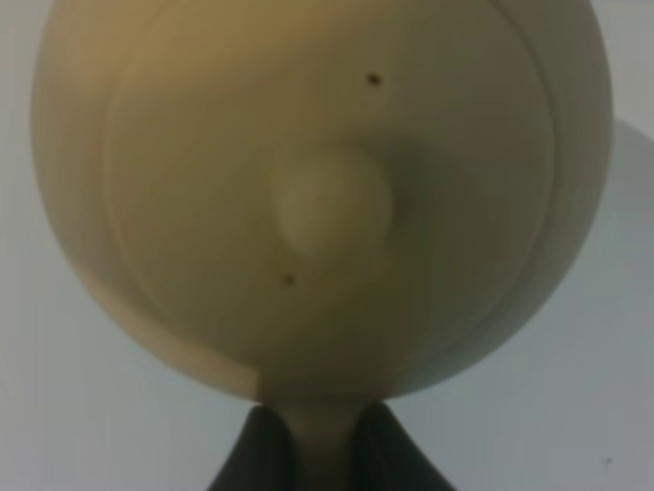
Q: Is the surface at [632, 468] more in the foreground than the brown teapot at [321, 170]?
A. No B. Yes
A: A. No
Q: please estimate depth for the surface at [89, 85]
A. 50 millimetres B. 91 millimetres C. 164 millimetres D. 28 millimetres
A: B. 91 millimetres
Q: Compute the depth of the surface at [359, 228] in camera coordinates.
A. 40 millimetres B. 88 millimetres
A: B. 88 millimetres
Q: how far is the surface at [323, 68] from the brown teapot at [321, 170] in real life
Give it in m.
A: 0.012 metres
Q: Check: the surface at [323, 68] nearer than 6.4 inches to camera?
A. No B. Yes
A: B. Yes
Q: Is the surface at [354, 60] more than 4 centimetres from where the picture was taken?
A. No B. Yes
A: B. Yes
